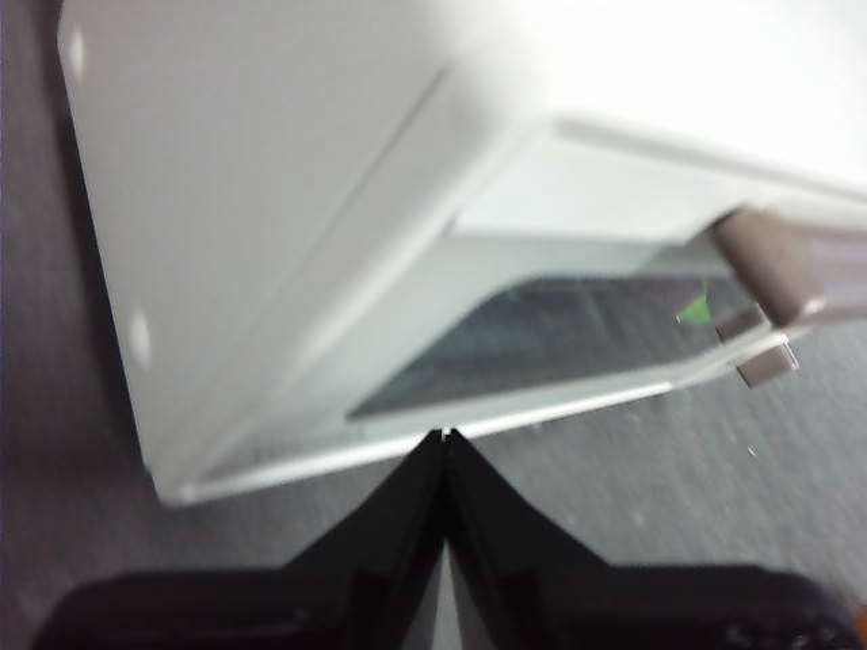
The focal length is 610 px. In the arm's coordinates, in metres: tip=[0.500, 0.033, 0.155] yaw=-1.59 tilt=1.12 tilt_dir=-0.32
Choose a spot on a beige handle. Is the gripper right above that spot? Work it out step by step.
Beige handle: pixel (802, 271)
Where the gripper would land: (242, 624)
Error right in the image ≈ 0.053 m
Error up in the image ≈ 0.035 m
Image right, in the arm's axes = (cos(yaw), sin(yaw)) = (cos(-1.59), sin(-1.59)) = (-0.019, -1.000)
Image up, in the arm's axes = (-sin(yaw), cos(yaw)) = (1.000, -0.019)
Move = error right * image right + error up * image up = 0.053 * (-0.019, -1.000) + 0.035 * (1.000, -0.019) = (0.034, -0.054) m
Goal = tip + move = (0.500, 0.033) + (0.034, -0.054) = (0.534, -0.021) m
Distance to move = sqrt(0.034^2 + (-0.054)^2) = 0.064 m
Lined up (within 0.02 m)? 0.064 >= 0.02, so no
